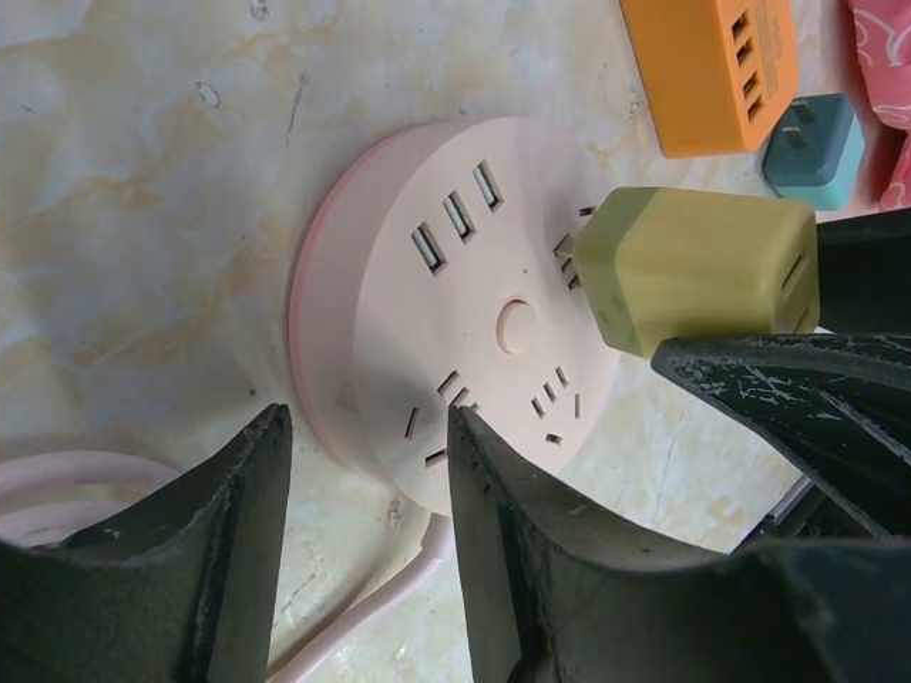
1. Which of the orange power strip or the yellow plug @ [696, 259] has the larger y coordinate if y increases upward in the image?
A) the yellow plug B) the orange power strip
B) the orange power strip
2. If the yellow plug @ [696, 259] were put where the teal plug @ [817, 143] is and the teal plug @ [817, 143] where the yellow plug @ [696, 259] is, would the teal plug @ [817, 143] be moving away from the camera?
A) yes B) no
B) no
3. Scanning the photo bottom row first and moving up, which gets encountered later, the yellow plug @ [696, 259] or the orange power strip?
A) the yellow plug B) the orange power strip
B) the orange power strip
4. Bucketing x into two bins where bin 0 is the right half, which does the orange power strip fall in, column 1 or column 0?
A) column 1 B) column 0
B) column 0
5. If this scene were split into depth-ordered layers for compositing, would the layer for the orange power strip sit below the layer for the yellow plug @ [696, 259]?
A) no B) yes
B) yes
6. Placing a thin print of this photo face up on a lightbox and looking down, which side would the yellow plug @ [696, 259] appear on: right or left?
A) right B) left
A) right
